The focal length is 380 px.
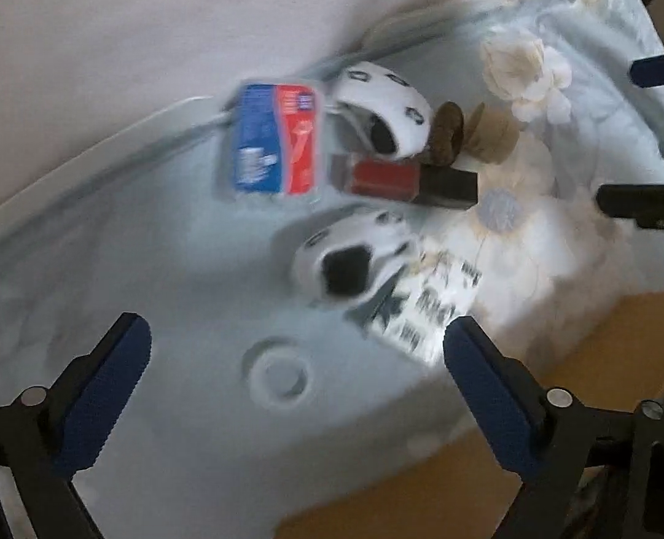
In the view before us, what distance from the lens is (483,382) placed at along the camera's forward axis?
92mm

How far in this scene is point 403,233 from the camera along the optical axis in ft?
0.710

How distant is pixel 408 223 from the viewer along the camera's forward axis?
0.721 feet

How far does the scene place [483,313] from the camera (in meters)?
0.205

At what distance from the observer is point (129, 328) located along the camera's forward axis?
0.310 feet

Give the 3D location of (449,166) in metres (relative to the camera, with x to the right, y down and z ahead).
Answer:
(0.075, -0.064, 0.224)

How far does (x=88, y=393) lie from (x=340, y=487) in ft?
0.508

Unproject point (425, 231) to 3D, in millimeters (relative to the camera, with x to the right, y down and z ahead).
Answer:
(55, -22, 218)

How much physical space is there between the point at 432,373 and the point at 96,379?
0.167 meters

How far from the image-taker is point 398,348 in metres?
0.200

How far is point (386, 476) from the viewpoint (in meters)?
0.184

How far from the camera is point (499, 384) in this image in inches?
3.31

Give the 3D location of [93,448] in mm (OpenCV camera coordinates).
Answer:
(-55, 44, 69)

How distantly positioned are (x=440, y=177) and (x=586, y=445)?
0.604 feet

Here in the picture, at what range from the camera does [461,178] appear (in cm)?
21.8

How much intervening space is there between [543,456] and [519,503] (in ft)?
0.046
